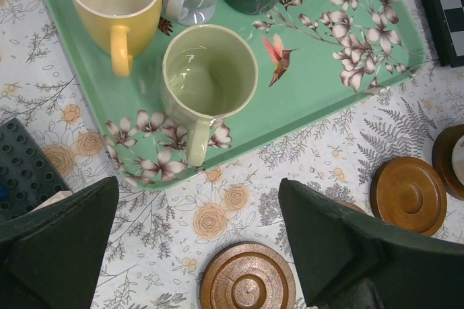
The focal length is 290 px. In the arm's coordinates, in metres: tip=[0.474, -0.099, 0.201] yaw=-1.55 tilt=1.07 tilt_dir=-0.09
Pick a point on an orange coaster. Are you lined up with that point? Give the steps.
Orange coaster: pixel (446, 141)
Where the gripper would land if lowered straight down: (169, 196)
Offset right in the image ~ 0.380 m
Offset up in the image ~ 0.077 m
Image right, in the arm's axes = (cos(yaw), sin(yaw)) = (cos(-1.55), sin(-1.55)) = (0.021, -1.000)
Image up, in the arm's axes = (-sin(yaw), cos(yaw)) = (1.000, 0.021)
Move = offset right * image right + offset up * image up = 0.380 * (0.021, -1.000) + 0.077 * (1.000, 0.021) = (0.085, -0.378) m
Goal = tip + move = (0.474, -0.099) + (0.085, -0.378) = (0.559, -0.477) m
Distance to move = sqrt(0.085**2 + (-0.378)**2) = 0.387 m
Lined up (within 0.02 m)? 0.387 >= 0.02, so no
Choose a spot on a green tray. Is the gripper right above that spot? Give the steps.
Green tray: pixel (353, 33)
Where the gripper would land if lowered straight down: (169, 196)
Offset right in the image ~ 0.249 m
Offset up in the image ~ 0.225 m
Image right, in the arm's axes = (cos(yaw), sin(yaw)) = (cos(-1.55), sin(-1.55)) = (0.021, -1.000)
Image up, in the arm's axes = (-sin(yaw), cos(yaw)) = (1.000, 0.021)
Move = offset right * image right + offset up * image up = 0.249 * (0.021, -1.000) + 0.225 * (1.000, 0.021) = (0.230, -0.244) m
Goal = tip + move = (0.474, -0.099) + (0.230, -0.244) = (0.704, -0.343) m
Distance to move = sqrt(0.230**2 + (-0.244)**2) = 0.335 m
Lined up (within 0.02 m)? 0.335 >= 0.02, so no
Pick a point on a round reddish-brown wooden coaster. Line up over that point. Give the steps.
Round reddish-brown wooden coaster: pixel (408, 197)
Where the gripper would land if lowered straight down: (169, 196)
Offset right in the image ~ 0.315 m
Offset up in the image ~ -0.001 m
Image right, in the arm's axes = (cos(yaw), sin(yaw)) = (cos(-1.55), sin(-1.55)) = (0.021, -1.000)
Image up, in the arm's axes = (-sin(yaw), cos(yaw)) = (1.000, 0.021)
Move = offset right * image right + offset up * image up = 0.315 * (0.021, -1.000) + (-0.001) * (1.000, 0.021) = (0.006, -0.315) m
Goal = tip + move = (0.474, -0.099) + (0.006, -0.315) = (0.480, -0.414) m
Distance to move = sqrt(0.006**2 + (-0.315)**2) = 0.315 m
Lined up before the move (within 0.02 m)? 0.315 >= 0.02, so no
